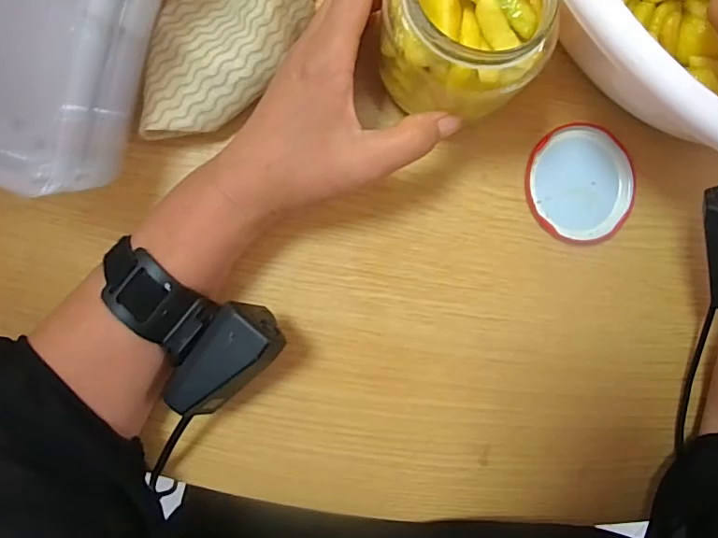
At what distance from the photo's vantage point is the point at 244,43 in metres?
0.294

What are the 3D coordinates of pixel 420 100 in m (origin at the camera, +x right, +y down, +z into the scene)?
(0.031, -0.084, 0.279)

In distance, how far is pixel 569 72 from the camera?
1.072 ft

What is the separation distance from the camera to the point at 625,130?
333mm

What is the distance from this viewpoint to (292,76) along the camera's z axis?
261 mm

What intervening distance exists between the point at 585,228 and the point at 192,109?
0.793 ft

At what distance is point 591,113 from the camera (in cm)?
33.1

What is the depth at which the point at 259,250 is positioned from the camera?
1.081 feet

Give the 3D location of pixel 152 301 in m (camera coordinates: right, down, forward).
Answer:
(-0.101, 0.019, 0.272)

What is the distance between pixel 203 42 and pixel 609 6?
21.7 cm

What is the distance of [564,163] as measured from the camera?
0.329 m

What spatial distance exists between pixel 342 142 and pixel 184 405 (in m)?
0.157

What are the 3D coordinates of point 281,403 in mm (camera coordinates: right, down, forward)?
(-45, 81, 334)

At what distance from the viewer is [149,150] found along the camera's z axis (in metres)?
0.321

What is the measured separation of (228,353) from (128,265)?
0.217ft

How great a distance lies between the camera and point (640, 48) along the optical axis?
0.689ft
